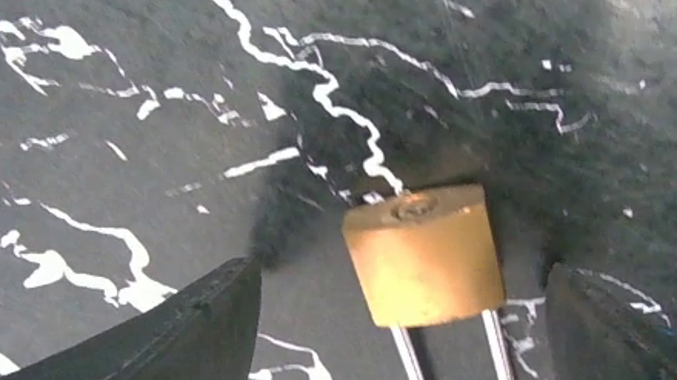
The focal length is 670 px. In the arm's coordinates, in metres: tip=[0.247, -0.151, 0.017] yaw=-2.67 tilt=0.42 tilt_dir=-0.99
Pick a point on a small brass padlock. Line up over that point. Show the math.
Small brass padlock: at (419, 237)
Where the gripper would land: (398, 276)
Error right in the picture ≈ 0.005 m
Error up in the picture ≈ 0.017 m
Picture right, in the arm's axes = (cos(yaw), sin(yaw)) = (cos(-2.67), sin(-2.67)) = (-0.891, -0.454)
Picture up, in the arm's axes = (-sin(yaw), cos(yaw)) = (0.454, -0.891)
Move = error right × picture right + error up × picture up = 0.005 × (-0.891, -0.454) + 0.017 × (0.454, -0.891) = (0.003, -0.017) m
New position = tip + move = (0.247, -0.151) + (0.003, -0.017) = (0.250, -0.168) m
Distance to move = √(0.003² + (-0.017)²) = 0.017 m
Lined up before the move (within 0.02 m)? 0.017 < 0.02, so yes
